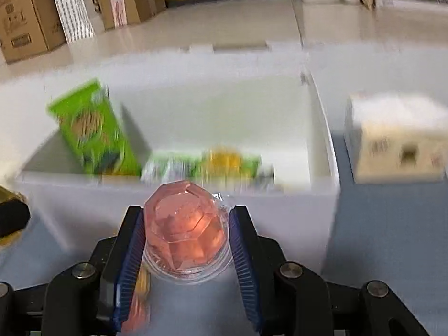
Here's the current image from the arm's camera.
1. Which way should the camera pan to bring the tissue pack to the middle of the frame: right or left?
right
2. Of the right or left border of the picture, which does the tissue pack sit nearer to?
right
